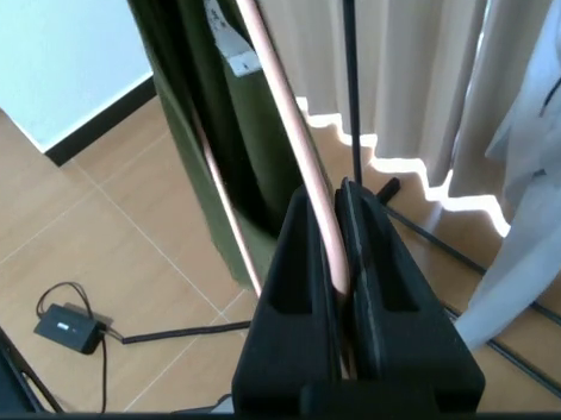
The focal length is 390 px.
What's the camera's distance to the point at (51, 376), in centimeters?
119.8 cm
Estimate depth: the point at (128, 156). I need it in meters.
1.610 m
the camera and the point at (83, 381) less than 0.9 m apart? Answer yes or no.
no
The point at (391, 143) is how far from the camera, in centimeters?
121.9 cm
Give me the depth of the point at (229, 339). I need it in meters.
1.112 m
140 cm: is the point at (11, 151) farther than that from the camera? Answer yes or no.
yes
